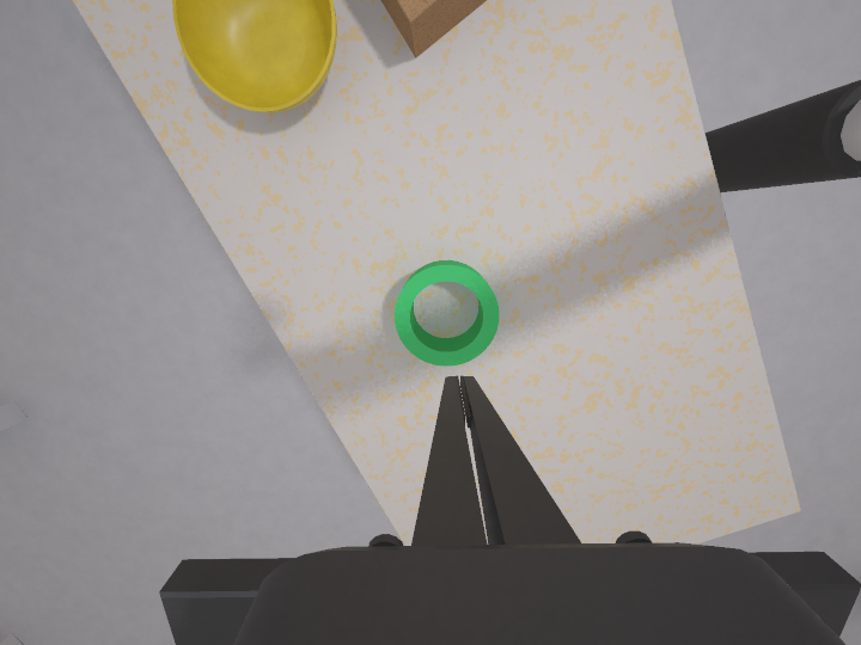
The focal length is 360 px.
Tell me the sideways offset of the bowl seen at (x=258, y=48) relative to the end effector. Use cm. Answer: left 17.9cm
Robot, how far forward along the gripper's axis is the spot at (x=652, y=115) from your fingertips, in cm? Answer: 27.4cm
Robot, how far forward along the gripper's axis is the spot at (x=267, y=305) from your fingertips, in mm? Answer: 282mm
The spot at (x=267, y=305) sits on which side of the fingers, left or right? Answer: left
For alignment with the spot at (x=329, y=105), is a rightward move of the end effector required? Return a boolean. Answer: false
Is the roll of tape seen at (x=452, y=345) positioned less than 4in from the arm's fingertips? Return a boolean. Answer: false
